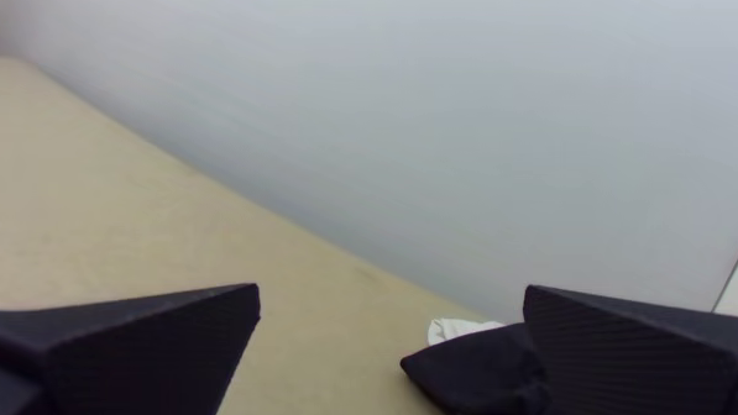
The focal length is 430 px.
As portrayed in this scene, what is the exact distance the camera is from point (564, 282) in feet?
1.965

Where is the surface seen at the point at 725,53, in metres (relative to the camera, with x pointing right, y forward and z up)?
(0.587, 0.484, 0.250)

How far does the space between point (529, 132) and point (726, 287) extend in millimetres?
484

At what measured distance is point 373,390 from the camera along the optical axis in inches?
12.50

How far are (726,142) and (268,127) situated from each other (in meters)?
0.751

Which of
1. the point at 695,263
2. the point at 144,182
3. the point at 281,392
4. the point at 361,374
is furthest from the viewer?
the point at 695,263

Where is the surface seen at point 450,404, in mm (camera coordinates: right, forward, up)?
(59, 289, -148)

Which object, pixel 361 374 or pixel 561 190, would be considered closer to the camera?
pixel 361 374

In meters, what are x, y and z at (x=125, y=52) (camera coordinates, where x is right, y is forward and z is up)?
(-0.452, 0.650, 0.277)

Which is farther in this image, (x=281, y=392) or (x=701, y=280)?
(x=701, y=280)

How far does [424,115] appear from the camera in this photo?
1.932ft

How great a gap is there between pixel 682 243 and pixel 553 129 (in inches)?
12.02

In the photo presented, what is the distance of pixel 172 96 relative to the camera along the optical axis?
0.647m

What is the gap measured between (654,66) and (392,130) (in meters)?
0.423

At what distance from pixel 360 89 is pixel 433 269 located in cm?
28.6

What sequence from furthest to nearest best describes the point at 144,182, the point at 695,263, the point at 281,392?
the point at 695,263
the point at 144,182
the point at 281,392

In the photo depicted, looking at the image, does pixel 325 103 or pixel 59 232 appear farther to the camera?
pixel 325 103

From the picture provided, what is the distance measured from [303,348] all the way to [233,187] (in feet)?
1.271

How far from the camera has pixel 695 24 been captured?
0.486 metres

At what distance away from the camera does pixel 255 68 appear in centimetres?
61.6

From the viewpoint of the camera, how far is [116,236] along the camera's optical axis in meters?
0.349

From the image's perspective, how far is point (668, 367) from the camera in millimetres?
48

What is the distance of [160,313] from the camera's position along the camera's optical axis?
0.066 m
